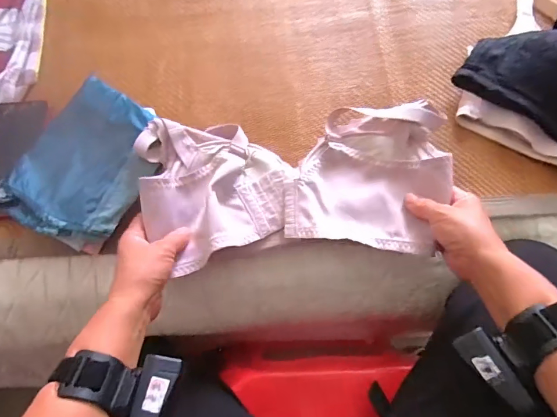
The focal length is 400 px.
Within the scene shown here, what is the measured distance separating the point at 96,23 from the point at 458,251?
560mm

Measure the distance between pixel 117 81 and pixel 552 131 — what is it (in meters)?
0.563

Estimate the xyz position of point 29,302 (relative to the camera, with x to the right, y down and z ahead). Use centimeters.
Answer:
(-28.4, 10.8, 45.1)

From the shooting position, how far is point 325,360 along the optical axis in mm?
570

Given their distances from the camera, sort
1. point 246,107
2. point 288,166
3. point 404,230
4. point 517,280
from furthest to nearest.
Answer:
point 246,107 > point 288,166 > point 404,230 > point 517,280

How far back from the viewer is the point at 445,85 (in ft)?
1.711

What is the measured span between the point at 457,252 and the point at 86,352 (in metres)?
0.341

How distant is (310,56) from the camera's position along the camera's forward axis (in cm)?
55.4

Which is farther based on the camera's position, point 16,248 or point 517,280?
point 16,248

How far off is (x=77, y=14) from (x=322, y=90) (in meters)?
0.368

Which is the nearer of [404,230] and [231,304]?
[404,230]

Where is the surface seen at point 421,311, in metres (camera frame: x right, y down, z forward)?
(0.184, 0.133, 0.510)

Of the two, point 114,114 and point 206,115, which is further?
point 206,115

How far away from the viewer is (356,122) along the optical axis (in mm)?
492

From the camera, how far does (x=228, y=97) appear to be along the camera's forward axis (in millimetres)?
534

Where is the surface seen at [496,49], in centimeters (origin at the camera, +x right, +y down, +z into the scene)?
(27.5, -20.1, 49.9)

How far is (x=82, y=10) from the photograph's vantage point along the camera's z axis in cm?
56.7

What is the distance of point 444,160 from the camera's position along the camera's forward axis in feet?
1.404

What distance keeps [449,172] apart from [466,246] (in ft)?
0.299

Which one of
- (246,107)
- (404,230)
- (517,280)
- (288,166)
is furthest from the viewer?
(246,107)

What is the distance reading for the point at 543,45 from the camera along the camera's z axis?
482mm

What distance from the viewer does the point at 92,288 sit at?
0.465m

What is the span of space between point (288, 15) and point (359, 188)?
0.294 m
